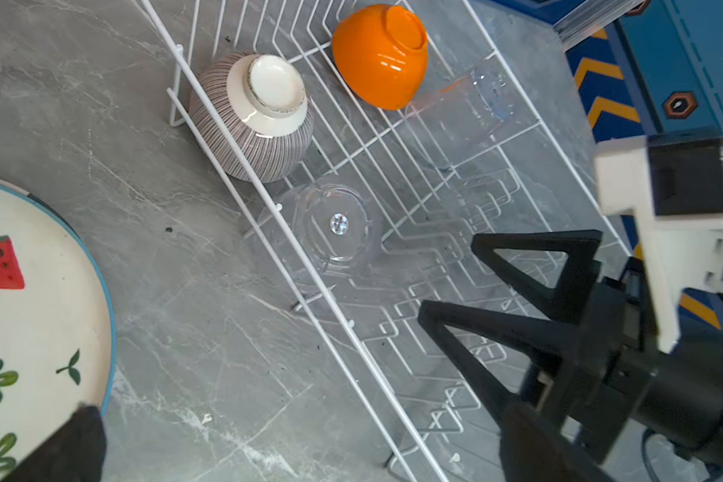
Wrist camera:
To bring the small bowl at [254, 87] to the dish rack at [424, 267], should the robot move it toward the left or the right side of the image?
Right
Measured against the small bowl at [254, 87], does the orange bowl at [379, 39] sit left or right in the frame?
Right
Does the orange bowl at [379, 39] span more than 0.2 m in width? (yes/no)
No
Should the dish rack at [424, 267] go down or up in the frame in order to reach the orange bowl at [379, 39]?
Up
